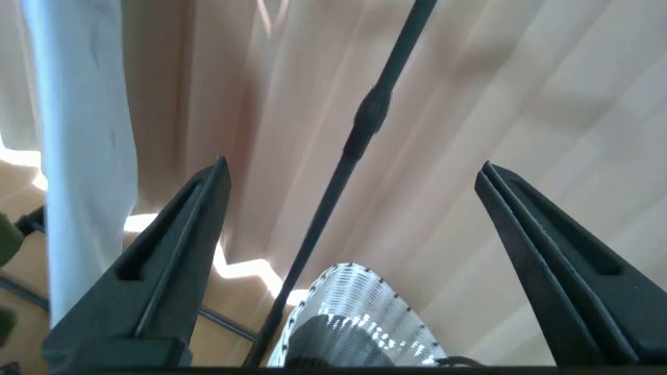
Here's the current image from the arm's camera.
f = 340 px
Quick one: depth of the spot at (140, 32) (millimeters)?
Around 719mm.
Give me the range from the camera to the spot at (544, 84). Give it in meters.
Around 0.58m.
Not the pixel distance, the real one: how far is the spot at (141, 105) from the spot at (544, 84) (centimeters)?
Around 88cm.
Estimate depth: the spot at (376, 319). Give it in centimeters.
Around 72cm.
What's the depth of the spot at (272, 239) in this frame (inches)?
Around 40in.
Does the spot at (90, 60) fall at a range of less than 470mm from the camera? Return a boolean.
True
